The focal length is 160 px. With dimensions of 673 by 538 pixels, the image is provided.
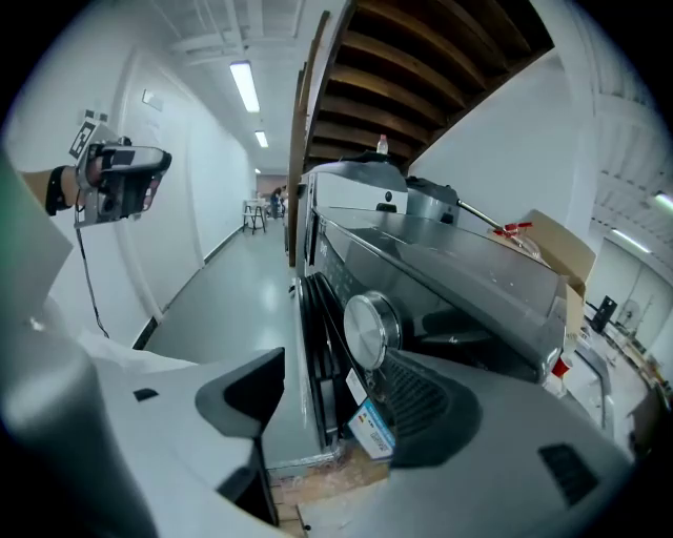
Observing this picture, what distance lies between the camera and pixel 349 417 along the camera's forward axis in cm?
17.9

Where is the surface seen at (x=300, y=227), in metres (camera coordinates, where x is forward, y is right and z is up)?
(1.088, -0.258, 0.309)

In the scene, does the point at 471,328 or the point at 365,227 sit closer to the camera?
the point at 471,328

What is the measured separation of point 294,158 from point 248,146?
295.8 centimetres

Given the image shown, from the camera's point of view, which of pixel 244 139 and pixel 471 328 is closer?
pixel 471 328

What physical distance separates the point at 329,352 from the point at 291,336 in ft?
3.040

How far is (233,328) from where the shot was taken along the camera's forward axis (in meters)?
1.027

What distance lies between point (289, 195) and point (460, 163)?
171.1cm

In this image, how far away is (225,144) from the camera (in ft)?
6.354

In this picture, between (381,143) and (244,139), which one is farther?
(244,139)

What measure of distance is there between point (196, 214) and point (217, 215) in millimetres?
642

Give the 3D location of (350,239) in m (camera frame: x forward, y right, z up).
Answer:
(0.174, 0.016, 0.036)

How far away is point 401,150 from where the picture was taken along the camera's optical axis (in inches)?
56.51

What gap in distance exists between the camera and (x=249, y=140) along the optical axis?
2852mm

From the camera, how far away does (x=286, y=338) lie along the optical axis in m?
1.035

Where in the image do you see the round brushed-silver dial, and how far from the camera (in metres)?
[368,329], 0.117 metres

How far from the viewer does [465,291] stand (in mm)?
78

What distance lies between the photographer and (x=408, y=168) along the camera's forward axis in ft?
5.366
